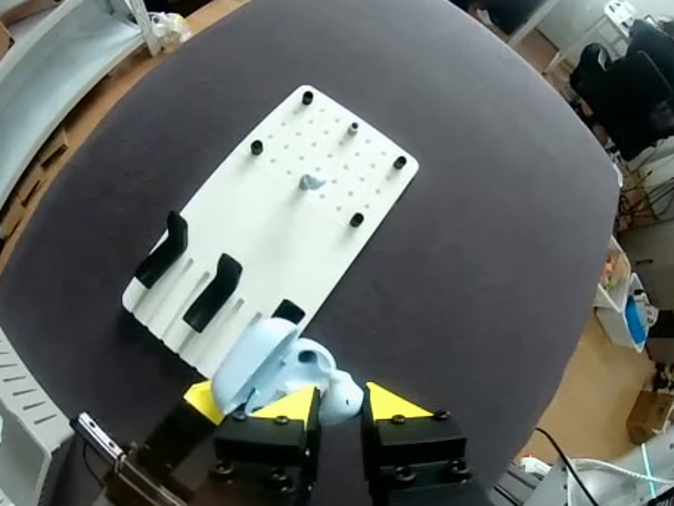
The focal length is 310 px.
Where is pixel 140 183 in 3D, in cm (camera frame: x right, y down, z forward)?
(-20.3, -7.5, 27.2)

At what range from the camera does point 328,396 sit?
0.343ft

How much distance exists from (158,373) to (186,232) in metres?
0.137

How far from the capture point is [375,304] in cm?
29.1

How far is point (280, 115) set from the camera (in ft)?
0.993

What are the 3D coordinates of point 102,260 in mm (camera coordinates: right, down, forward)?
(-239, 2, 252)

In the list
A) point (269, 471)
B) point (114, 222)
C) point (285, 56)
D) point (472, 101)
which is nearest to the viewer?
point (269, 471)

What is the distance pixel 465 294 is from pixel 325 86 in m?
0.280

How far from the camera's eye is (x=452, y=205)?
12.78 inches

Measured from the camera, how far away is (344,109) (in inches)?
12.46

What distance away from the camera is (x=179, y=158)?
0.283m

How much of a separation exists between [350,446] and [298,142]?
307mm

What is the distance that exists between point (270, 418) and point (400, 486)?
0.138 ft

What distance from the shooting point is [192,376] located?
25.1 cm

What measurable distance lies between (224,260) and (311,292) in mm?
84

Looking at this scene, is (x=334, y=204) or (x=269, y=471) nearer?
(x=269, y=471)

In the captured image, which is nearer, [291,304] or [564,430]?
[291,304]

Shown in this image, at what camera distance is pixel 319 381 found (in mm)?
118

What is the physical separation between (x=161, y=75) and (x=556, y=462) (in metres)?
0.843

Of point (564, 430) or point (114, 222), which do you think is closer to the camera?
point (114, 222)

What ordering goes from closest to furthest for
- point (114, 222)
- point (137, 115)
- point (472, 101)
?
point (114, 222) < point (137, 115) < point (472, 101)

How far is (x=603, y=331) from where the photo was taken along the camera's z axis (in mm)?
1158

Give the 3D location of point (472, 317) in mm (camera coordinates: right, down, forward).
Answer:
(145, 68, 307)
